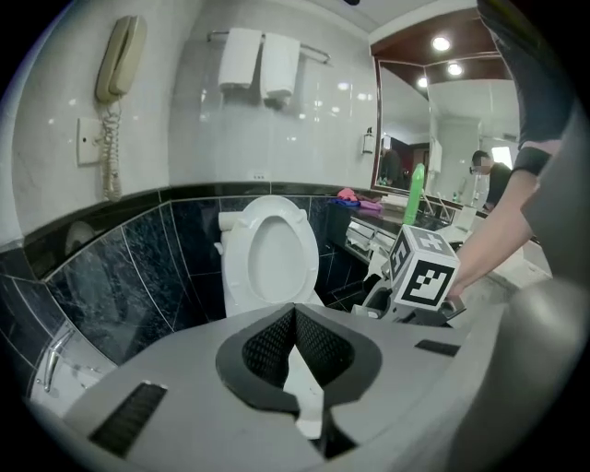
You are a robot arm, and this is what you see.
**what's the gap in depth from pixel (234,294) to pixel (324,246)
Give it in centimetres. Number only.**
47.0

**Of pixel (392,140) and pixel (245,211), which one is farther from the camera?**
pixel (392,140)

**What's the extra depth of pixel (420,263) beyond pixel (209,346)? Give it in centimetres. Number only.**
6.5

